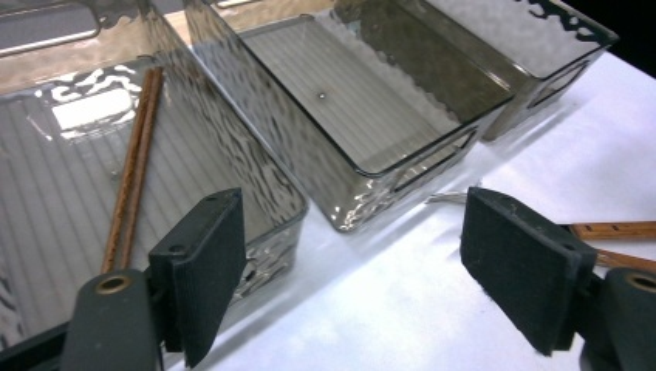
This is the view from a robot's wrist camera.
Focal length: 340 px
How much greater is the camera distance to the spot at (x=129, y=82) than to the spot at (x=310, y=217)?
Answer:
About 5.0 centimetres.
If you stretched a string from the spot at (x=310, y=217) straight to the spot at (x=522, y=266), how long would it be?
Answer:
About 18.8 centimetres.
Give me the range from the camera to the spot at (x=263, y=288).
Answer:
About 22.0 centimetres.
